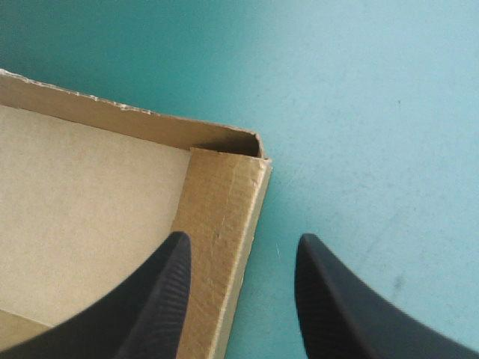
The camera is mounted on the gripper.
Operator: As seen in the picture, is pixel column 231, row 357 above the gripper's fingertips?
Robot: No.
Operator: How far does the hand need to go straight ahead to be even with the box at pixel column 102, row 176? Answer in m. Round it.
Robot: 0.19 m ahead.
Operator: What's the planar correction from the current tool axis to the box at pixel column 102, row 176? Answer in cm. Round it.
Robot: You'd move 12 cm left and 5 cm down.
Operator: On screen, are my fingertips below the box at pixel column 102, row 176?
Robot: Yes.
